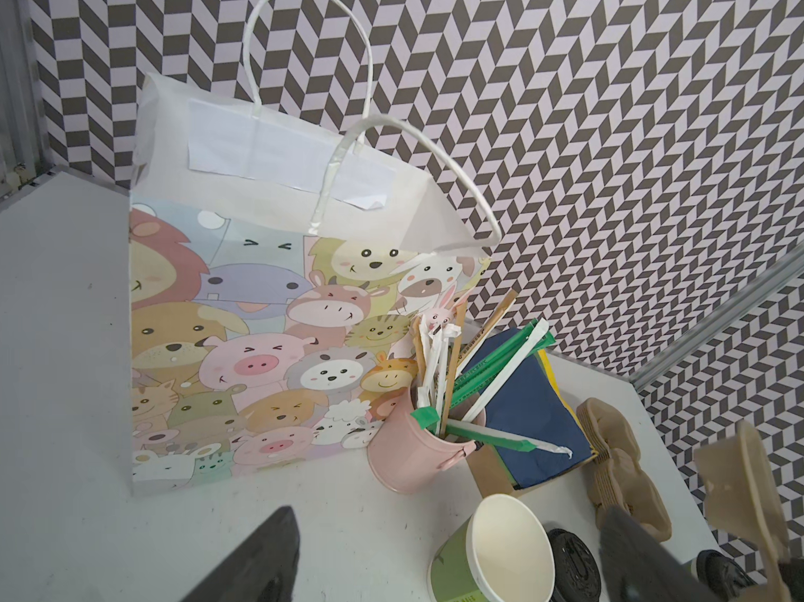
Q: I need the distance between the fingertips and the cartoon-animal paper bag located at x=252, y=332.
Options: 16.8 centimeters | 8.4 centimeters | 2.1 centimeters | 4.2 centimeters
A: 16.8 centimeters
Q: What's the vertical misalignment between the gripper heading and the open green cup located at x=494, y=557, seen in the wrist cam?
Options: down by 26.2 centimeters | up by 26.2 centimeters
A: down by 26.2 centimeters
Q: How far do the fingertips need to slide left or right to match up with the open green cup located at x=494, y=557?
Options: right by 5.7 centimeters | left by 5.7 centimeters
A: right by 5.7 centimeters
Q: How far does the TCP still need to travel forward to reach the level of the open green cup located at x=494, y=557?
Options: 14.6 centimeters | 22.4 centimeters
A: 14.6 centimeters
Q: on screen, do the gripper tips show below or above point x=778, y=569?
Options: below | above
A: above
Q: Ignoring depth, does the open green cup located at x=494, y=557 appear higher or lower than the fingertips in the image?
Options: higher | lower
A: lower
